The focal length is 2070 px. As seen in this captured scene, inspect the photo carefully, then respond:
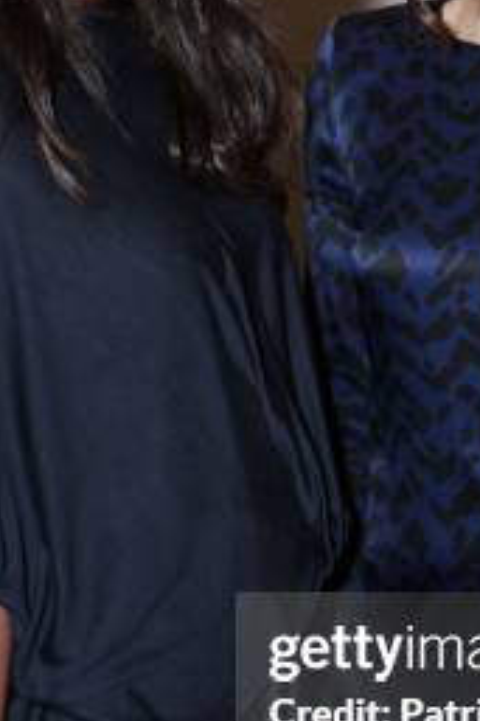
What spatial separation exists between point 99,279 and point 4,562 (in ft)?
0.78

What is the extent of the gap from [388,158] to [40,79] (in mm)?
324

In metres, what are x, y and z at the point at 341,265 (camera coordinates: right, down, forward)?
(0.09, -0.08, 1.81)

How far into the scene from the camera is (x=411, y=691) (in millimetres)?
1842

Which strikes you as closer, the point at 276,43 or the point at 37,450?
the point at 37,450

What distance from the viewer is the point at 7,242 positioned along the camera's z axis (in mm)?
1618

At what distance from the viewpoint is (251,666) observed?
1743 mm

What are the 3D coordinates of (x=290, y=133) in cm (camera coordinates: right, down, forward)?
(5, -21, 194)

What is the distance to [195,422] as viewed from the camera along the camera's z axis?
1693mm

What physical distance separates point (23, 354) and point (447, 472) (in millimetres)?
380

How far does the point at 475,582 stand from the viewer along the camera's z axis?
5.82 ft

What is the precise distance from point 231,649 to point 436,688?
22 centimetres

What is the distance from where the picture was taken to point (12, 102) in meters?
1.64

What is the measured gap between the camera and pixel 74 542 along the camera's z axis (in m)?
1.67

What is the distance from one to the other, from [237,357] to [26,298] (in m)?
0.20

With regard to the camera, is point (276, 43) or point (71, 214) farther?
point (276, 43)

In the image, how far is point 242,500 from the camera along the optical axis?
1719mm

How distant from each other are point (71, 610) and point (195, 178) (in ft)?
1.26

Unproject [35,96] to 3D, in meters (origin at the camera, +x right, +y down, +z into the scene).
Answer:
(-0.16, -0.21, 1.64)

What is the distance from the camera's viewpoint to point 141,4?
1.86 metres
